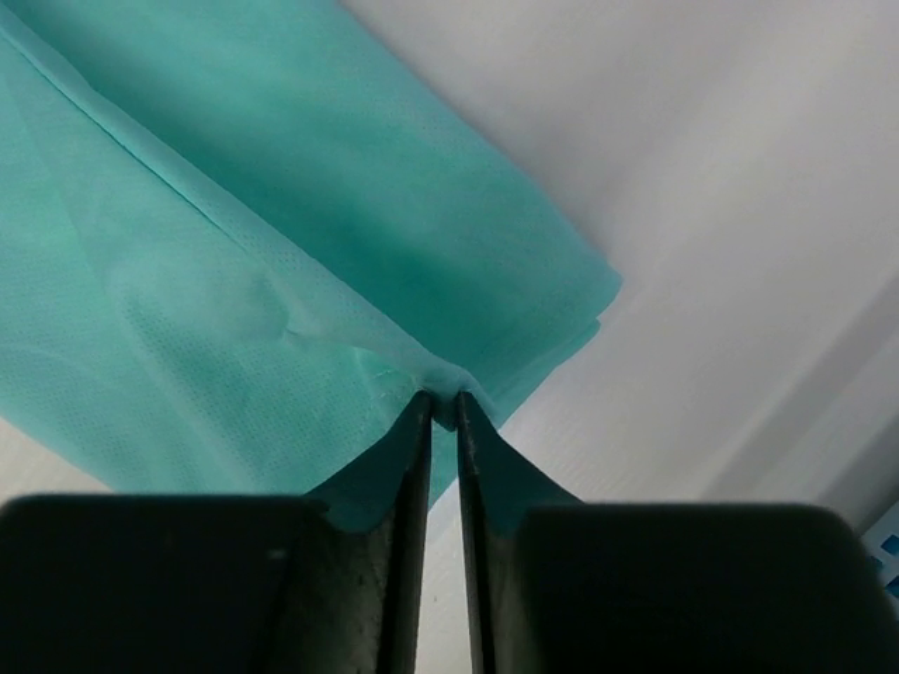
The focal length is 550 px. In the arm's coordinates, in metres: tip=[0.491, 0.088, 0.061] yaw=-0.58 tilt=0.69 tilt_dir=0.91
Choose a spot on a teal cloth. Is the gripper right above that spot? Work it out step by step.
Teal cloth: pixel (263, 242)
Spot straight below the gripper: (439, 390)
Offset right in the image ≈ -0.054 m
Offset up in the image ≈ 0.042 m
Image right, in the arm's axes = (cos(yaw), sin(yaw)) = (cos(-0.58), sin(-0.58)) = (0.836, -0.548)
Image up, in the arm's axes = (-sin(yaw), cos(yaw)) = (0.548, 0.836)
Move = offset right × image right + offset up × image up = -0.054 × (0.836, -0.548) + 0.042 × (0.548, 0.836) = (-0.022, 0.065) m
Target = tip + move = (0.491, 0.088) + (-0.022, 0.065) = (0.469, 0.153) m
Length of the move = √((-0.022)² + 0.065²) = 0.069 m
Lined up (within 0.02 m)? 0.069 ≥ 0.02, so no
